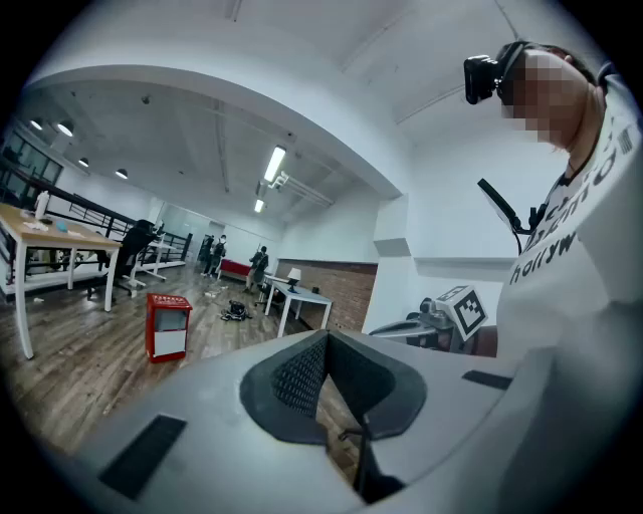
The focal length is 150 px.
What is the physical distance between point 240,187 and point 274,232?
2.23 meters

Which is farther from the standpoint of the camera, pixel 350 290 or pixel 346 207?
pixel 346 207

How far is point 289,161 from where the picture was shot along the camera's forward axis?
290.8 centimetres

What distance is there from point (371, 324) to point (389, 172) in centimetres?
162.8

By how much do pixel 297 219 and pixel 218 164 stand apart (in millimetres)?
3165

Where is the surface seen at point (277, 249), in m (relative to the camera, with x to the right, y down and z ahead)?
(-1.985, -0.293, 6.231)

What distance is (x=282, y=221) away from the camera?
20.772ft

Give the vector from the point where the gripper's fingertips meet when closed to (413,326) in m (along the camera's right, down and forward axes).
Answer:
(0.147, 0.071, 0.122)

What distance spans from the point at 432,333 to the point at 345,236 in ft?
8.04

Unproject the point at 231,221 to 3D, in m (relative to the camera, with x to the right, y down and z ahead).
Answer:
(-3.706, -1.395, 5.412)

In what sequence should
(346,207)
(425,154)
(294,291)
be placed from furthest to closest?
1. (346,207)
2. (294,291)
3. (425,154)

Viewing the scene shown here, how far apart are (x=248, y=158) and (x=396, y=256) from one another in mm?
4068

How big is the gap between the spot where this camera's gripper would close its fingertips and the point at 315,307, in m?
2.92

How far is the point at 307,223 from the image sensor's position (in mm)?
4309

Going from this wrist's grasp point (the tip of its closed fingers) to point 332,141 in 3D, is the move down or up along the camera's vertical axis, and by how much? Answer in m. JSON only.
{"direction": "up", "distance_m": 1.016}

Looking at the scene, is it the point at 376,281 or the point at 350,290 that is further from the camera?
the point at 350,290

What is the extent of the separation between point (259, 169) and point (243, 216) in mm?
2606

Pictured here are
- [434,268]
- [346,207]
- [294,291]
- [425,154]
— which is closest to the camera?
[434,268]

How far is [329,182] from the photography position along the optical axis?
3213 millimetres

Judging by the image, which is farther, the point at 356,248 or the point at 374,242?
the point at 356,248

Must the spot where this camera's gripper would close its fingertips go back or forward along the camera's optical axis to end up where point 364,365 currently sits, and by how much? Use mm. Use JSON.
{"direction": "back", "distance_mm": 40}

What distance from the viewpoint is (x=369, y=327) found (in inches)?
61.43

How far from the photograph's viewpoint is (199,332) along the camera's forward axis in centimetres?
144.0

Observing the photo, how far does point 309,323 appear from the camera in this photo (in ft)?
9.45

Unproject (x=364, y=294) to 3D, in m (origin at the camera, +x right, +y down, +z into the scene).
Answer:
(0.529, 0.519, 1.988)

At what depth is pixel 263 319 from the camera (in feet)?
8.85

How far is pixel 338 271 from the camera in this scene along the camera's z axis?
2.65m
